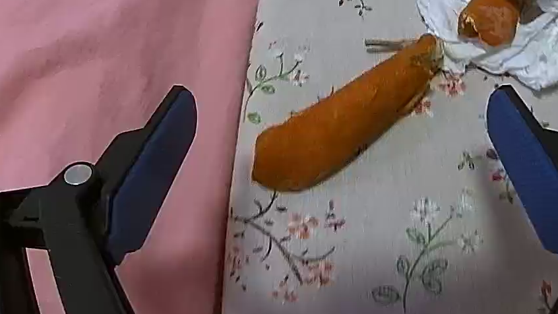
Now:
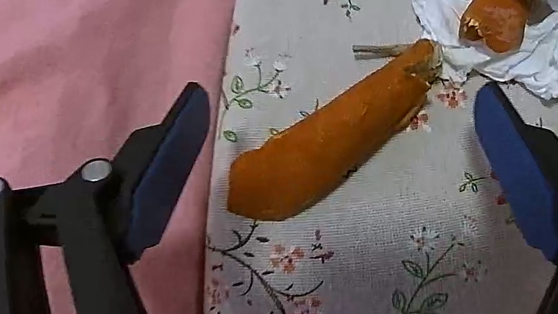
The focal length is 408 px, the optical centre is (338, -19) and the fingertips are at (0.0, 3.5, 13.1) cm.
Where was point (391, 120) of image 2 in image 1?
[397, 105]
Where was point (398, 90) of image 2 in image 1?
[404, 77]
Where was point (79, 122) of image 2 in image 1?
[117, 102]
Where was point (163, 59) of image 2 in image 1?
[194, 49]
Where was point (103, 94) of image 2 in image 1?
[139, 78]
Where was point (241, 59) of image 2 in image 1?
[265, 51]
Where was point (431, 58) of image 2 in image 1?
[433, 50]
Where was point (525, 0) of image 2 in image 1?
[516, 1]
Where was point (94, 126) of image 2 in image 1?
[131, 107]
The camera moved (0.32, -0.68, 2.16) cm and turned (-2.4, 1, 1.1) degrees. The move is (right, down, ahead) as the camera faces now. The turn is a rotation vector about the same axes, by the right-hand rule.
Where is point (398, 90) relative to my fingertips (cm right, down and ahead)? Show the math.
In image 1: (404, 77)
Lens distortion: small
With the camera's turn undone = (404, 77) rotated by (2.4, -1, -1.1) degrees = (398, 58)
Shift in y = 58 − 90 = -32 px
Pixels from centre = 58 − (-19) = 77 px
Depth = (focal length × move down − pixels from centre × move ahead) ÷ shift = (408 × (-0.68) − 77 × 2.16) ÷ (-32) = (-277.44 − 166.32) ÷ (-32) = -443.76 ÷ (-32) = 13.9 cm
Right of the camera = (x − centre x) × depth ÷ focal length = (398 − 338) × 13.9 ÷ 408 = 2.0 cm
Down from the camera = (y − centre y) × depth ÷ focal length = (90 − (-19)) × 13.9 ÷ 408 = 3.7 cm
Offset = (right, down, depth) − fingertips = (2.0, 3.7, 13.9) − (0.0, 3.5, 13.1) = (2.0, 0.2, 0.8) cm
Is that point where the fingertips would close? maybe
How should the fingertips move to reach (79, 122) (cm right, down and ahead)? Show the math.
In image 1: (117, 102)
Lens distortion: too large to triangulate
Depth ≈ 11.7 cm
Right of the camera ≈ -9.2 cm
Down from the camera ≈ 5.0 cm
Offset = (right, down, depth) − fingertips = (-9.2, 5.0, 11.7) − (0.0, 3.5, 13.1) = (-9.2, 1.5, -1.4) cm
Is that point where the fingertips would close? no
